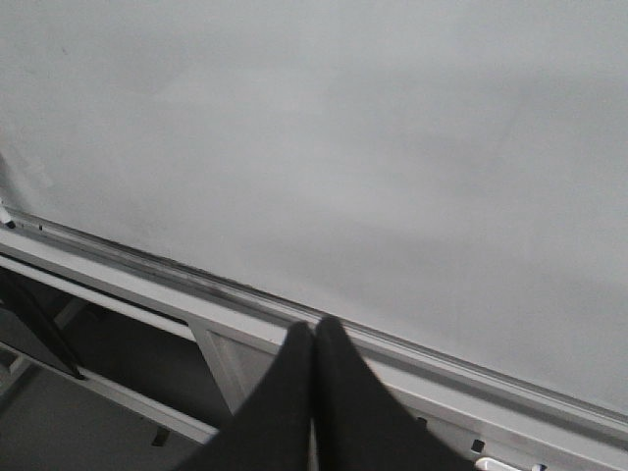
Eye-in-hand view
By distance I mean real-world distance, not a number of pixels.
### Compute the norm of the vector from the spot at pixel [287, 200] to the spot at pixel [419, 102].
3.3in

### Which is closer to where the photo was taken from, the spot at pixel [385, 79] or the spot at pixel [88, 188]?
The spot at pixel [385, 79]

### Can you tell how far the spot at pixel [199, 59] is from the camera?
7.5in

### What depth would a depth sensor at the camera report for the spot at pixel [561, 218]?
6.8in

